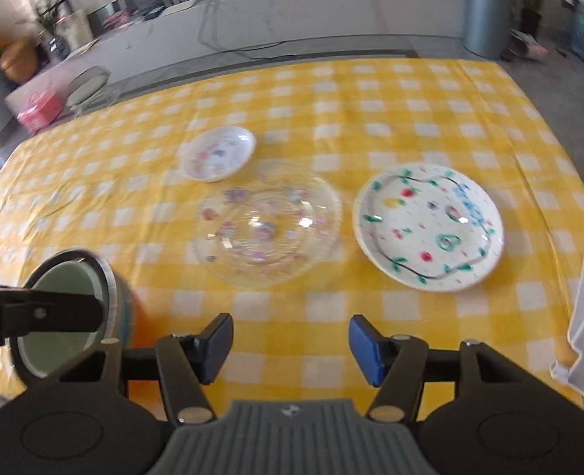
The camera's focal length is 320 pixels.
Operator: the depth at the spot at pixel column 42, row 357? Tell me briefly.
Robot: Approximately 189 millimeters.
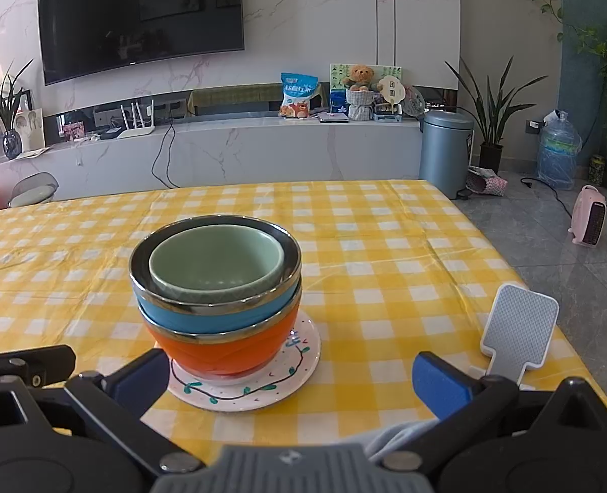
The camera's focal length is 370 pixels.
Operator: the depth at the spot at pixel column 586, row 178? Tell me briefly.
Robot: Approximately 2201 millimeters.
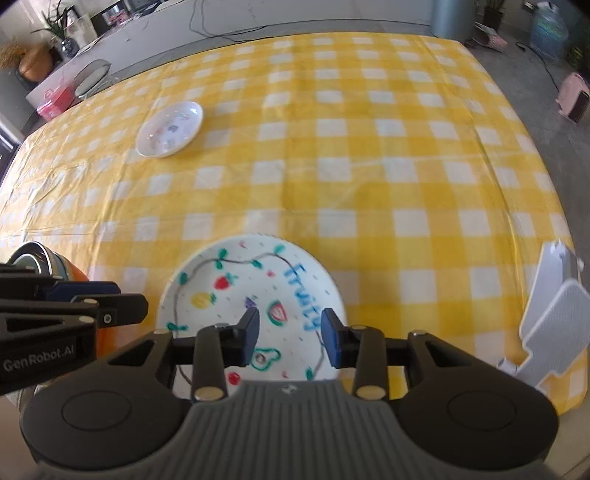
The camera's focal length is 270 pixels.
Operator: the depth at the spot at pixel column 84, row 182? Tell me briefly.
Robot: Approximately 326 millimeters.
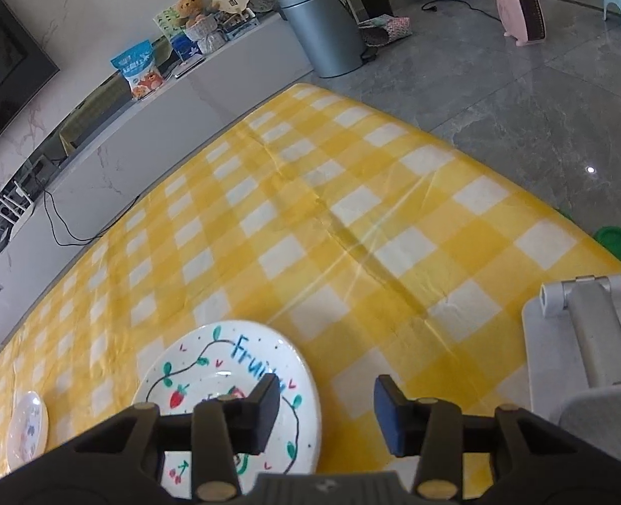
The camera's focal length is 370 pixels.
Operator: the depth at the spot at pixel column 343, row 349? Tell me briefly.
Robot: Approximately 203 millimeters.
